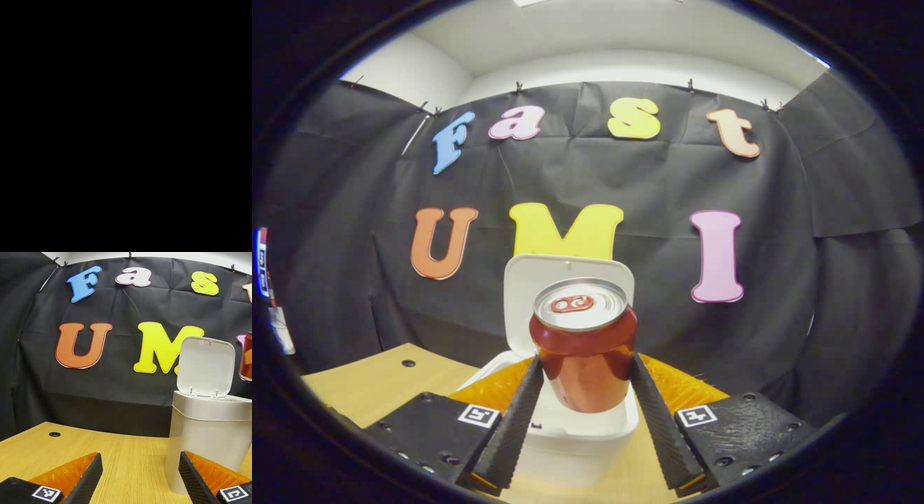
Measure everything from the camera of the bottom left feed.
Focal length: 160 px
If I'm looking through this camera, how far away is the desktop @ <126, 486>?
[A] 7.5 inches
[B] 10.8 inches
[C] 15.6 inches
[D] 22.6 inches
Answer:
[B] 10.8 inches
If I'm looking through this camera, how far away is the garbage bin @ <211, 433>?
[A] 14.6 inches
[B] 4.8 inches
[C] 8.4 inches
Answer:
[C] 8.4 inches
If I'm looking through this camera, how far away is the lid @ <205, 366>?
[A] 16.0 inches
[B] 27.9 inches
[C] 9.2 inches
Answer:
[A] 16.0 inches
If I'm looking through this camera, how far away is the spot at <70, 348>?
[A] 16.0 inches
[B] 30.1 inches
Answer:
[B] 30.1 inches
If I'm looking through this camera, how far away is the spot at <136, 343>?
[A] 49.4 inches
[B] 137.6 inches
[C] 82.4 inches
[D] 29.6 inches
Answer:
[D] 29.6 inches
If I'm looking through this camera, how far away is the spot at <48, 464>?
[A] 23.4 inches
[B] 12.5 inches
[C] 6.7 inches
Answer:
[B] 12.5 inches
